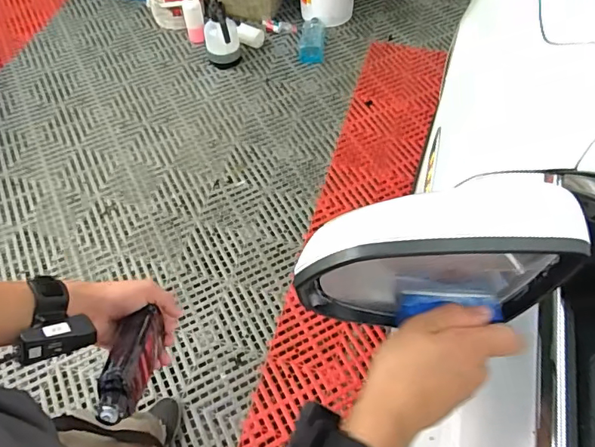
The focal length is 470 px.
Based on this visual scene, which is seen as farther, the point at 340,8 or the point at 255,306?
the point at 340,8

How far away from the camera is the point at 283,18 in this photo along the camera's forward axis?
223.1 cm

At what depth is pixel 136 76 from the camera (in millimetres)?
2089

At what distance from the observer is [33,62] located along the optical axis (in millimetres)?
2075

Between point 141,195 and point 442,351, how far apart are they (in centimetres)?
154.0

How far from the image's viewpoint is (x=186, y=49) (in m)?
2.165

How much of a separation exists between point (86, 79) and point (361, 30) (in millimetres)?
1268

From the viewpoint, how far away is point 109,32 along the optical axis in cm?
224.2

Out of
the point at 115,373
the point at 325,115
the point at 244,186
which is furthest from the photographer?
the point at 325,115

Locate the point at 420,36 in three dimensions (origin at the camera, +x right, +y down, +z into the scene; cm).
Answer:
(57.5, -87.6, 222.4)

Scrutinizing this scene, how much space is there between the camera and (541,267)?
1.216 feet

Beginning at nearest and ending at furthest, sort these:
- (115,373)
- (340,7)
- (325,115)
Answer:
(115,373), (325,115), (340,7)

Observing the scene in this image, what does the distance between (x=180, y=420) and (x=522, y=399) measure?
103.5 centimetres

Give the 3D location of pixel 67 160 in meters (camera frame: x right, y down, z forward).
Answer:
(-0.887, -0.243, 1.831)

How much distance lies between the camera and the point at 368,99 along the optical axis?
2001 millimetres

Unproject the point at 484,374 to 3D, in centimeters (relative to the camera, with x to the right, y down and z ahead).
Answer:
(14.6, 11.8, 37.1)

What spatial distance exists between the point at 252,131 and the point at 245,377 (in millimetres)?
966

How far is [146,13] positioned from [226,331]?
167.1 centimetres

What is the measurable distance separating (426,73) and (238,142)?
871 millimetres

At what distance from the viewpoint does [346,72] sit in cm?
207.4

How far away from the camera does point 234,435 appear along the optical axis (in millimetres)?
1289

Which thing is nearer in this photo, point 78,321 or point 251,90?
point 78,321

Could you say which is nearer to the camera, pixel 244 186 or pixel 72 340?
pixel 72 340
